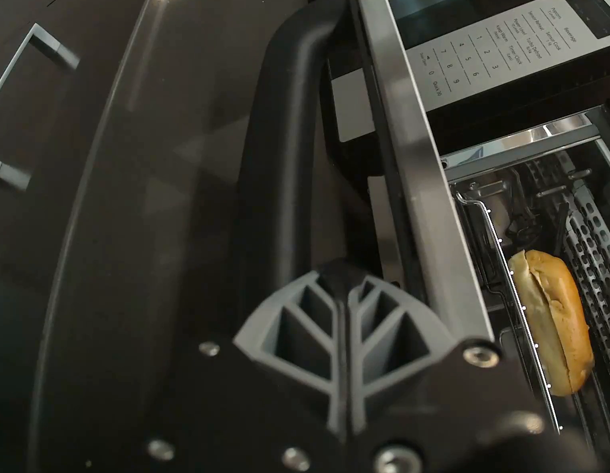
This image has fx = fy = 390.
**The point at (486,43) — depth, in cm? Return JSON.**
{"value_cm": 30}

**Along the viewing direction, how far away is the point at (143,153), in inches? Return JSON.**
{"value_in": 6}

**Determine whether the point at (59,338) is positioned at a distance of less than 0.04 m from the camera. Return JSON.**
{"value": false}

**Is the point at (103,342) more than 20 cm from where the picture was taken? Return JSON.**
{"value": false}

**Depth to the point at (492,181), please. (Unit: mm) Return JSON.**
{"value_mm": 302}

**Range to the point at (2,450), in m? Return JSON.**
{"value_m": 0.09}

